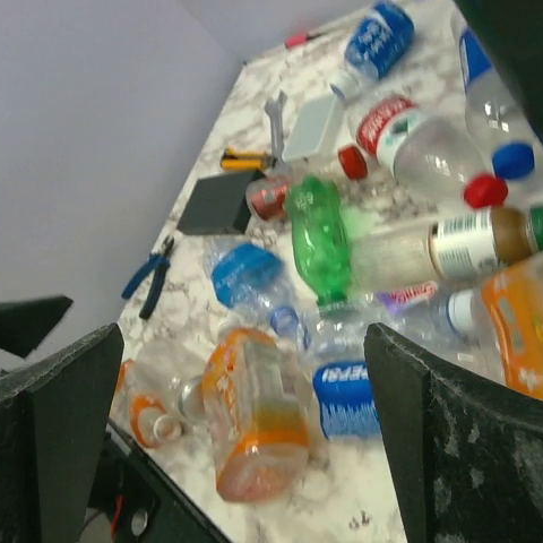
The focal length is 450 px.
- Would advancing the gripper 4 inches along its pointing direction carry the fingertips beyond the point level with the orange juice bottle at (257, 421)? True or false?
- True.
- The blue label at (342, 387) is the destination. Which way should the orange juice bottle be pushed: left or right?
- Right.
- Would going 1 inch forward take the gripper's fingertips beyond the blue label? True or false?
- False.
